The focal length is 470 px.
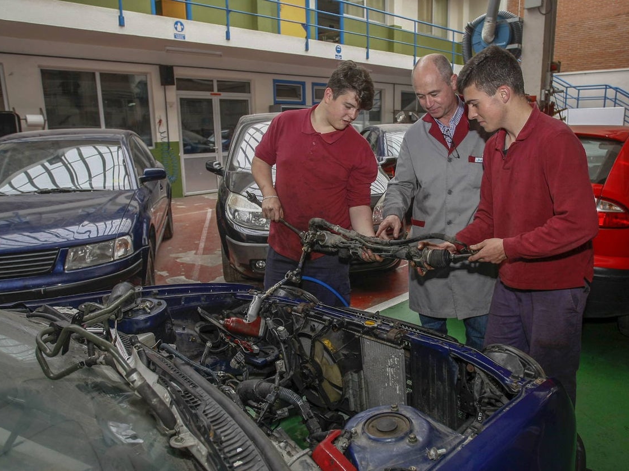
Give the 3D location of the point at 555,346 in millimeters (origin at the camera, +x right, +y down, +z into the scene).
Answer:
(1015, 469, 1957)

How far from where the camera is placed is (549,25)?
5469 mm

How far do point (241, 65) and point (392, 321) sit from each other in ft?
34.0

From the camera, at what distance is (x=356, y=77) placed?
8.00ft

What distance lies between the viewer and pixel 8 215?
11.6ft

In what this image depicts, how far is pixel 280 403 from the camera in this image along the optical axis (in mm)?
2075

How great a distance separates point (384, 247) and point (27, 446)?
1.40 meters

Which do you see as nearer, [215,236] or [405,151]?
[405,151]

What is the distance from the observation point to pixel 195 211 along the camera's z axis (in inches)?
353

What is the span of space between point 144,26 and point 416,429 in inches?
339

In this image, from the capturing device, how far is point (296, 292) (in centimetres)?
229

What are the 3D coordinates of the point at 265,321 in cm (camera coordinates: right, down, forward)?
(-22, 40, 217)

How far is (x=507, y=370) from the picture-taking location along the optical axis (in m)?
1.57

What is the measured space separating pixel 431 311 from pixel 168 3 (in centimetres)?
938

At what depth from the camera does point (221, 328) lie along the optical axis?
2271 millimetres

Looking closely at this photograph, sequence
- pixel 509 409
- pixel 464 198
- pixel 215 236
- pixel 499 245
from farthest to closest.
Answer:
1. pixel 215 236
2. pixel 464 198
3. pixel 499 245
4. pixel 509 409

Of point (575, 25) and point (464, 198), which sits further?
point (575, 25)

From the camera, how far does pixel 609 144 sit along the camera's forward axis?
3.31 metres

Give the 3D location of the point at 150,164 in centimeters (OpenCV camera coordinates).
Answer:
(-189, -83, 544)

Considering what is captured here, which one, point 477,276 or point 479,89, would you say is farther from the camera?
point 477,276

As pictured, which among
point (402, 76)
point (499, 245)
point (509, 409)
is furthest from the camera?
point (402, 76)

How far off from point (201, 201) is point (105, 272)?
6.87m

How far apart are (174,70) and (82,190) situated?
6713mm
